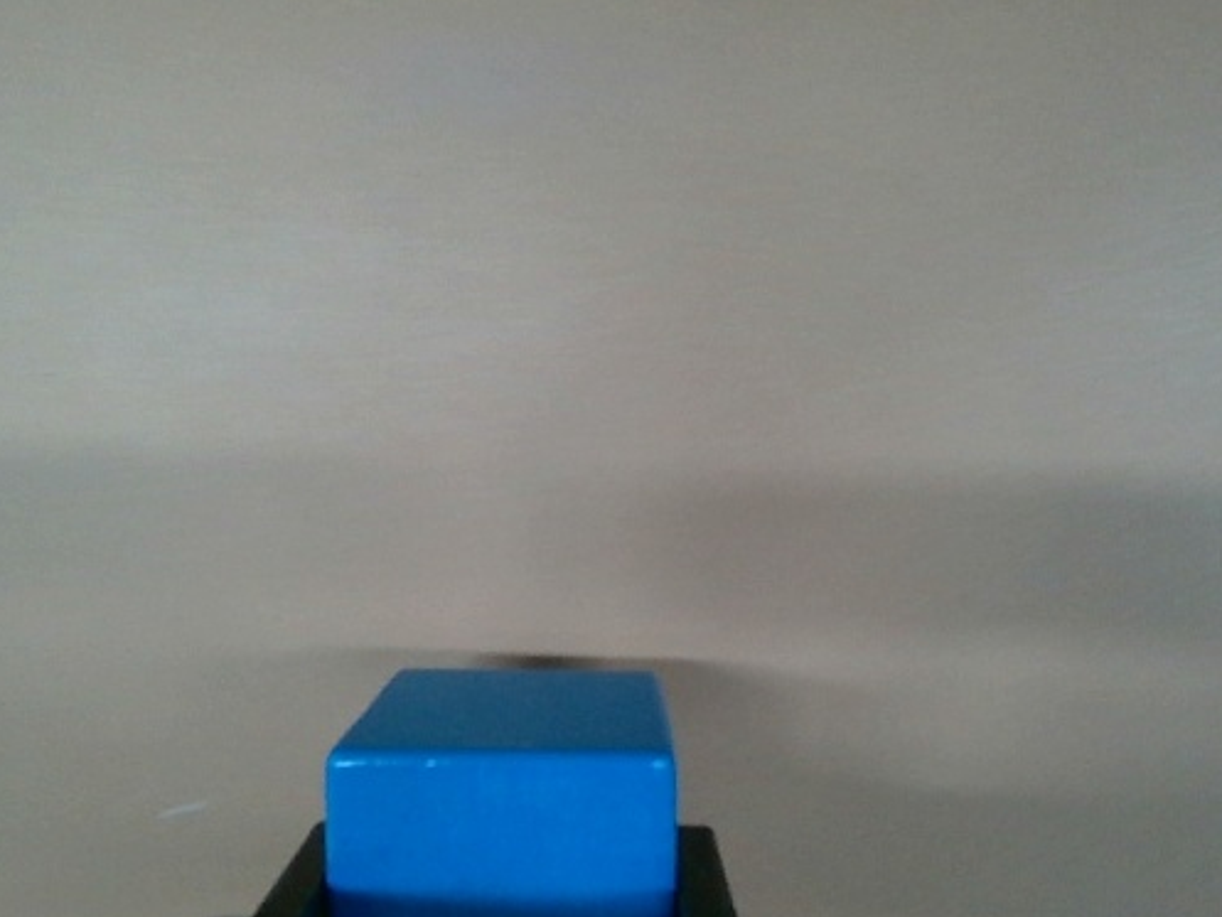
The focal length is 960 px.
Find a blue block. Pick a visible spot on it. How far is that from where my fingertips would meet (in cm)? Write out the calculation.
Where the fingertips would meet: pixel (518, 878), depth ≈ 16.4 cm
Blue block: pixel (502, 834), depth ≈ 13.2 cm
Forward = object depth - fingertip depth = 13.2 - 16.4 = -3.2 cm
Right of the fingertips ≈ 0.0 cm
Down from the fingertips ≈ -1.8 cm
Total distance = sqrt(forward^2 + right^2 + down^2) = sqrt((-3.2)^2 + 0.0^2 + (-1.8)^2) = 3.7 cm
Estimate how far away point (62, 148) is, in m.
0.193
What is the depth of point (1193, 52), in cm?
17.0
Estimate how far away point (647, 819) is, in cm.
13.2
